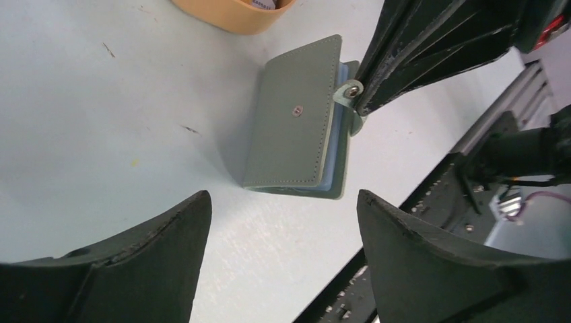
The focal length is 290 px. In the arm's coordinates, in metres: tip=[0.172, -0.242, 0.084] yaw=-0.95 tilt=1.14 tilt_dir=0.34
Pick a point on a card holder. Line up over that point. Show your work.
Card holder: at (290, 163)
Going straight down, the gripper lands at: (231, 202)
Gap right in the picture ~ 0.018 m
Gap up in the picture ~ 0.023 m
Picture right, in the arm's axes = (cos(yaw), sin(yaw)) = (cos(-0.95), sin(-0.95)) = (0.582, -0.813)
Picture up, in the arm's axes = (-sin(yaw), cos(yaw)) = (0.813, 0.582)
Move = gap right * picture right + gap up * picture up = 0.018 * (0.582, -0.813) + 0.023 * (0.813, 0.582) = (0.029, -0.001) m
Goal = tip + move = (0.172, -0.242) + (0.029, -0.001) = (0.201, -0.243) m
Distance to move = sqrt(0.029**2 + (-0.001)**2) = 0.029 m
Lined up before the move (within 0.02 m)? 0.029 >= 0.02, so no
